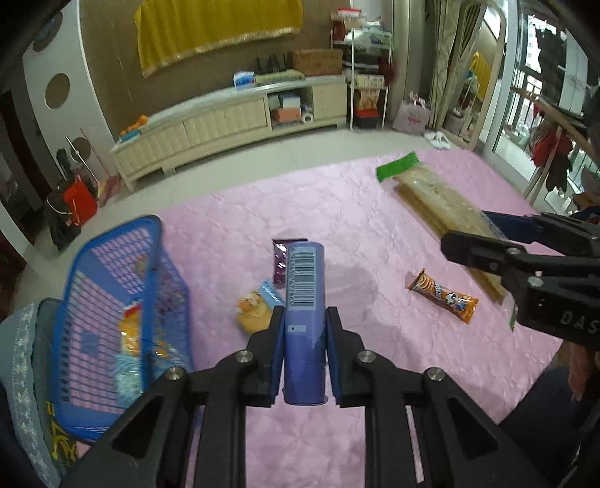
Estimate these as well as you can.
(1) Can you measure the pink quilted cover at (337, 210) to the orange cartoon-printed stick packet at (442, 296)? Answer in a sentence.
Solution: Going straight from the pink quilted cover at (337, 210) to the orange cartoon-printed stick packet at (442, 296) covers 8.6 inches.
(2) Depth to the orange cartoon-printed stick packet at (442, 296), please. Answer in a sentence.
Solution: The picture puts the orange cartoon-printed stick packet at (442, 296) at a depth of 10.0 inches.
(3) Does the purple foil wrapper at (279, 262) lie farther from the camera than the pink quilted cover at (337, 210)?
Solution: nope
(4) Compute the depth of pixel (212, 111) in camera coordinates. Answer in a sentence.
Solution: The depth of pixel (212, 111) is 44.1 inches.
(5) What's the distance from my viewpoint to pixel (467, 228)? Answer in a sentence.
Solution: Relative to the camera, pixel (467, 228) sits at a depth of 4.5 inches.
